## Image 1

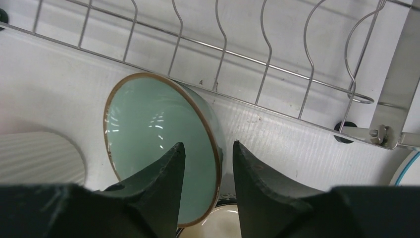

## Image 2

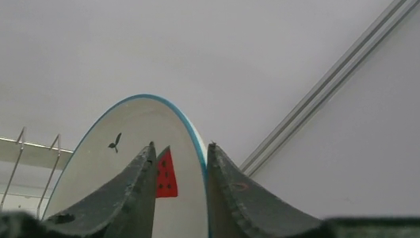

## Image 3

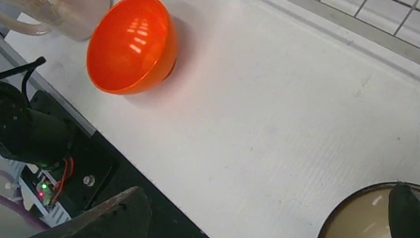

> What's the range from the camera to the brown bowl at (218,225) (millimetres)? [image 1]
217 millimeters
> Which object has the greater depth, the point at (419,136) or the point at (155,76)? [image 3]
the point at (155,76)
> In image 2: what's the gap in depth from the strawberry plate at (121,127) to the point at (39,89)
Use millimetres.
304 millimeters
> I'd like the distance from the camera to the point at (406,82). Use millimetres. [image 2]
618 millimeters
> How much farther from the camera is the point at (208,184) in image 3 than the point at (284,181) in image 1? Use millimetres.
330 millimeters
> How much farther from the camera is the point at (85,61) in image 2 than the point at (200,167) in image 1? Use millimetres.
370 millimeters
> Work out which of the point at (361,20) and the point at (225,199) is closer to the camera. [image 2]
the point at (225,199)
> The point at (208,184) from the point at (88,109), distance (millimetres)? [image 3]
218 millimeters
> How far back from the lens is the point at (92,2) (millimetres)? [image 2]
473 millimeters
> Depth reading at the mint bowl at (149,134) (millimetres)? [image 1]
179 millimeters
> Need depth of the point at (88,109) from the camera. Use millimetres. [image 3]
546 millimeters
